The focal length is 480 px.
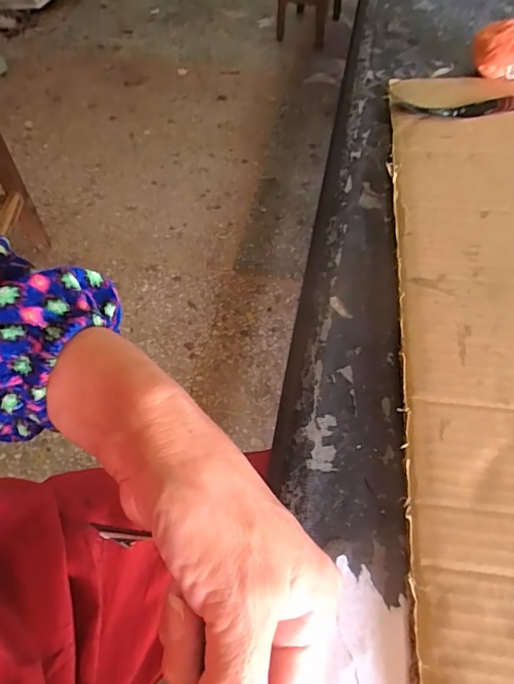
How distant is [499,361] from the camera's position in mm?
299

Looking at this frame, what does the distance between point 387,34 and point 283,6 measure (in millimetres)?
2203

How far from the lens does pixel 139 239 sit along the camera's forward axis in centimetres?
160.8

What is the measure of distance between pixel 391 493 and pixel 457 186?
27.1 centimetres

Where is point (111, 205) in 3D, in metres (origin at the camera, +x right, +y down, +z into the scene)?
(-0.505, -0.470, 1.718)

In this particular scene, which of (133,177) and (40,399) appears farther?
(133,177)

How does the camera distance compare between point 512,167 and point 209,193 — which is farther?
point 209,193

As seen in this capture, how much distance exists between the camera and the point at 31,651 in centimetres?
29.3

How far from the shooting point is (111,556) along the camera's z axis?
369 mm

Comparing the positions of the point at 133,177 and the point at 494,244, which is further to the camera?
the point at 133,177

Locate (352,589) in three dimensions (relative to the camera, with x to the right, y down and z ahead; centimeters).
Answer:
(4.7, 12.2, 23.0)

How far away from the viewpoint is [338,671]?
20.7cm

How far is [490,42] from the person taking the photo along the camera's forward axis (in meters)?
0.490

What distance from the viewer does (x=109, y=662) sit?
346 millimetres

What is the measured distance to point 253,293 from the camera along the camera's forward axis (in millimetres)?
1432

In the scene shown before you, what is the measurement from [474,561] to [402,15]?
2.150 feet

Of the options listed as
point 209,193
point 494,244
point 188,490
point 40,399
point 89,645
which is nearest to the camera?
point 188,490

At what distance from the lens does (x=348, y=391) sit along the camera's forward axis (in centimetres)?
30.0

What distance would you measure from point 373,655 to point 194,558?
0.126m

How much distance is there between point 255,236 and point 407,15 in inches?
38.15

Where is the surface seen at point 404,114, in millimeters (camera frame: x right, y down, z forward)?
(140, -215, 485)

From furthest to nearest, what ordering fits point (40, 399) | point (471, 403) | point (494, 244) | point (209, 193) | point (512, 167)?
point (209, 193)
point (512, 167)
point (494, 244)
point (471, 403)
point (40, 399)

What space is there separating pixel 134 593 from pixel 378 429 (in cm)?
24.1
